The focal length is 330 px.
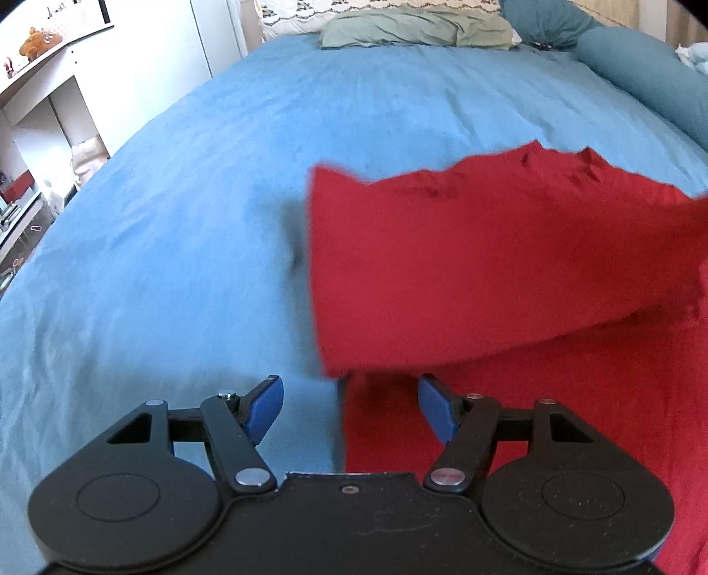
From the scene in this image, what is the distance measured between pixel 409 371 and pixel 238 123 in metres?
0.415

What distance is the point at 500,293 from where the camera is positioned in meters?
0.175

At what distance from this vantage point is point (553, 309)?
0.164 meters

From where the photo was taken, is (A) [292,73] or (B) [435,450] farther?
(A) [292,73]

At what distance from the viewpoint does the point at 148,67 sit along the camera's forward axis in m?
0.597

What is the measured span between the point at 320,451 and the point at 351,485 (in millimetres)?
86

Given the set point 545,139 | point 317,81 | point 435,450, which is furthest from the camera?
point 317,81

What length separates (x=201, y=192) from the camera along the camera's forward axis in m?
0.283

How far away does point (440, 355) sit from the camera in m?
0.158

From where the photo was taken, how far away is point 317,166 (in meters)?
0.255

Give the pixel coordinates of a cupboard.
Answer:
(44, 89)

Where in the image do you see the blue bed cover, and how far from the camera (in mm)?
(176, 220), 260 mm

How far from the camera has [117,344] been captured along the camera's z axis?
0.186 meters

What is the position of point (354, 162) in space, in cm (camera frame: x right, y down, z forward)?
(0.4, -13.9, 28.5)

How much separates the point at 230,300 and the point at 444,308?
12.8cm

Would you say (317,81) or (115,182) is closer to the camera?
(115,182)

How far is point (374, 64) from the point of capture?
1.815ft

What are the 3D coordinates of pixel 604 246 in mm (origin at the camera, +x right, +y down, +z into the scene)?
(188, -49, 187)

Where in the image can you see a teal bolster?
(641,74)

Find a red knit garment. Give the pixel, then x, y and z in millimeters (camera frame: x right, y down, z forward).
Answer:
(486, 265), at (83, -29, 188)

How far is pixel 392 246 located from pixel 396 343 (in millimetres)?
70
